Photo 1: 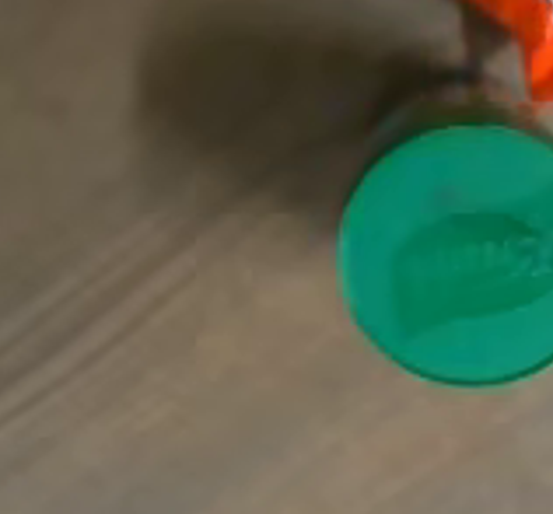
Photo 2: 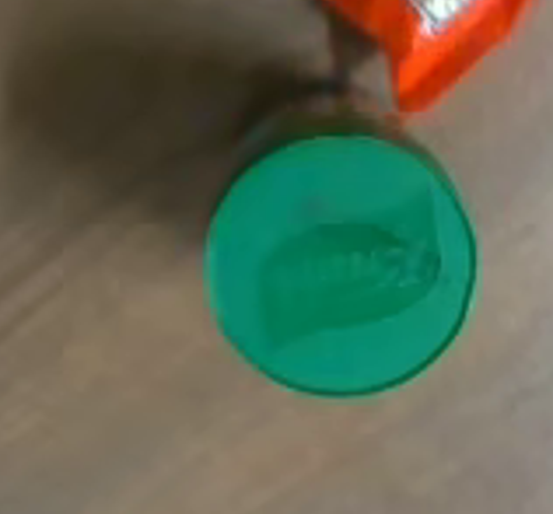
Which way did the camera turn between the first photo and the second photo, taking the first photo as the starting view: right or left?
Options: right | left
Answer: right
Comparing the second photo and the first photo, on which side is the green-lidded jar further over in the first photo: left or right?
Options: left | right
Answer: right
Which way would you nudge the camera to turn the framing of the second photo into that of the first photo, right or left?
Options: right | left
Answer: left
